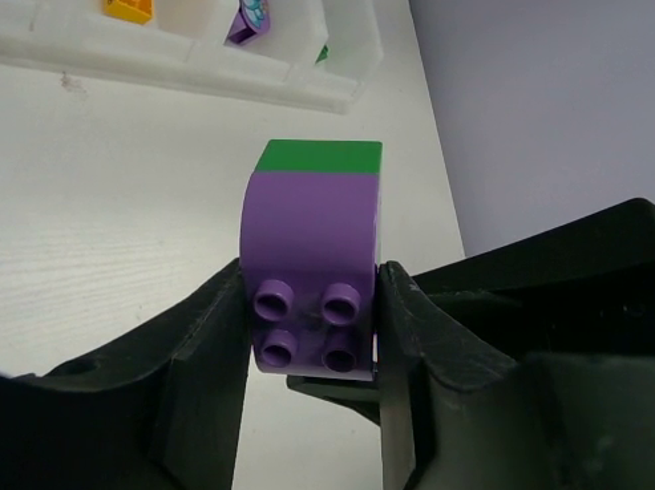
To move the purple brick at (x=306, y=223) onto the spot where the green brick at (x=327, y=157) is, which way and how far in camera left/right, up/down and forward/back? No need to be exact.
Right by 5 millimetres; up by 16 millimetres; forward by 13 millimetres.
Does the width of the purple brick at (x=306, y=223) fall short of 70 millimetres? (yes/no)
Yes.
